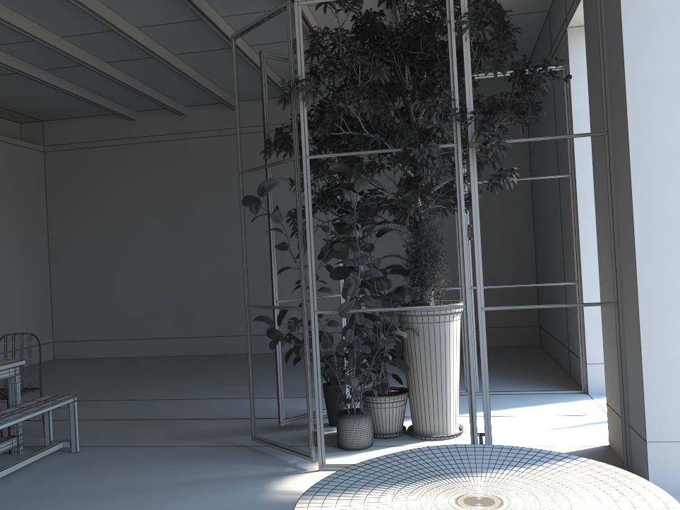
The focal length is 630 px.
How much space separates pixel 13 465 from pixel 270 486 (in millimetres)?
2027

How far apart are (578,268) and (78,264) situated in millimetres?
8615

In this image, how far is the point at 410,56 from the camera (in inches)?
198

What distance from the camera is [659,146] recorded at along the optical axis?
3.74 metres

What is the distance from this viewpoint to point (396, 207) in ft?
15.3

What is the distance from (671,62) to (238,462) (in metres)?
4.02

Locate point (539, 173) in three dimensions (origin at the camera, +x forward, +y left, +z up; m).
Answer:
(8.90, -2.84, 1.16)

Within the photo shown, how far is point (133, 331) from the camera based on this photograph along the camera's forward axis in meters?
11.1

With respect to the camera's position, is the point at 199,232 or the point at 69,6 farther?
the point at 199,232

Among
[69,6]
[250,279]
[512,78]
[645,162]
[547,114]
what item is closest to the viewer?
[645,162]

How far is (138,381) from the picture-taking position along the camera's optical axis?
8.61 meters

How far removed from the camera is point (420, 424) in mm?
5167

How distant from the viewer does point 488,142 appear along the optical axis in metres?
4.24

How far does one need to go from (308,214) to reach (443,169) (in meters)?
1.00

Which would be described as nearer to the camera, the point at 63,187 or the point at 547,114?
the point at 547,114

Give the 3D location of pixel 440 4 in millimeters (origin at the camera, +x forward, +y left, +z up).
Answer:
(5484, -886, 2195)

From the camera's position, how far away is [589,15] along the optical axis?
180 inches

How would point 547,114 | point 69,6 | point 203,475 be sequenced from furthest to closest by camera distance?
point 547,114 > point 69,6 > point 203,475

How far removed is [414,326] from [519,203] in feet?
17.9

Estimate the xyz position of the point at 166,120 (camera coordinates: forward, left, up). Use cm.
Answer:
(1097, 303, 235)

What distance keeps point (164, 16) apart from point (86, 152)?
5034 mm

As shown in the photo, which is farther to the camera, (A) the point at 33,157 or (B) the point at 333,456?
(A) the point at 33,157

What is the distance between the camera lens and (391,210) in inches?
182
